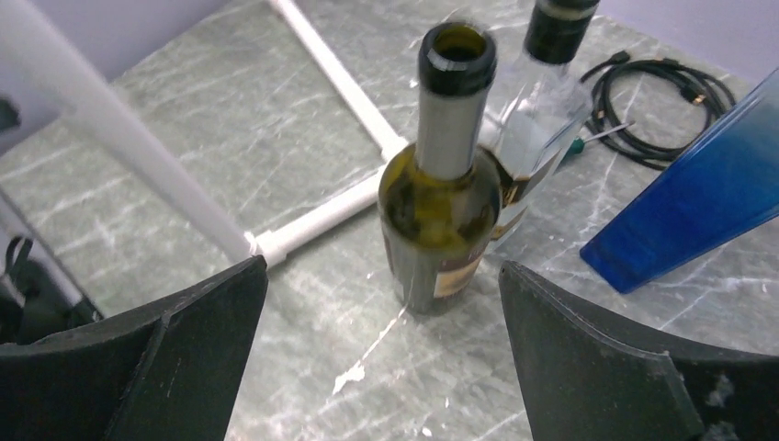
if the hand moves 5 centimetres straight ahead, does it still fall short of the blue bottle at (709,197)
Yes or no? yes
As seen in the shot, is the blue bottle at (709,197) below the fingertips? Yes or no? No.
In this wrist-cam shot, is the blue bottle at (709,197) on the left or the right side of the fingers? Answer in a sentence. To center on the blue bottle at (709,197), the arm must translate right.
